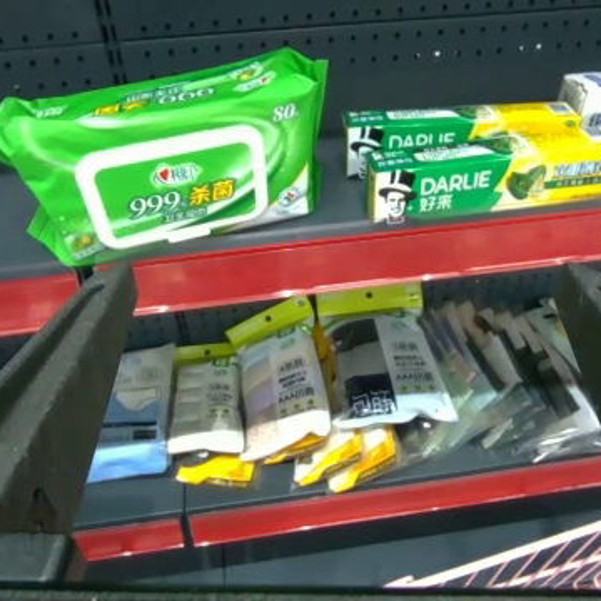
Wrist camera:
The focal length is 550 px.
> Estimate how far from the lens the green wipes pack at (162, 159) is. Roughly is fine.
340 millimetres
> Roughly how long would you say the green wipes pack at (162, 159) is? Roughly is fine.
188 millimetres
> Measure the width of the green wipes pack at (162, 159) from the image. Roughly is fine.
107 millimetres
